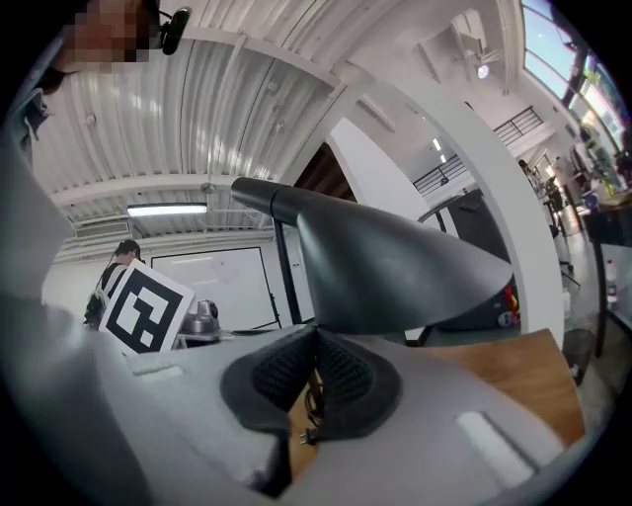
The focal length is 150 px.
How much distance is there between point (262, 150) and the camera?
1768 mm

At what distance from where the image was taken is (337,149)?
4.828 ft

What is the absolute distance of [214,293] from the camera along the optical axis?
1341mm

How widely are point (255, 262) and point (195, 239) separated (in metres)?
1.941

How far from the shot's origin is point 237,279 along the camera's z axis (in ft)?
4.994

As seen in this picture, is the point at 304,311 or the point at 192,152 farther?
the point at 304,311

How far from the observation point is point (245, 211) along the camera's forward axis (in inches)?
112.13

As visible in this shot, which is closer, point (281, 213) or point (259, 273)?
point (281, 213)

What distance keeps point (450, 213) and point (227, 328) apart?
223.0 cm

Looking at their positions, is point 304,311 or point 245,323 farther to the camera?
point 304,311

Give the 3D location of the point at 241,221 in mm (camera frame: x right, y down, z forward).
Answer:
(-1763, -682, 3258)

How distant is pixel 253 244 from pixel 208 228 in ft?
3.717

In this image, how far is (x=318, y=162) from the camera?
204.7 centimetres

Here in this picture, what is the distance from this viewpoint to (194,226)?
107.53 inches

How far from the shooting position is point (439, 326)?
1093mm

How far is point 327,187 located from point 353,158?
0.949 m

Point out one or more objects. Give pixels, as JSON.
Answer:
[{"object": "plug", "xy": [310, 433]}]

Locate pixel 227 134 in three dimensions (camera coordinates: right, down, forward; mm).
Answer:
(-1064, -1387, 1362)
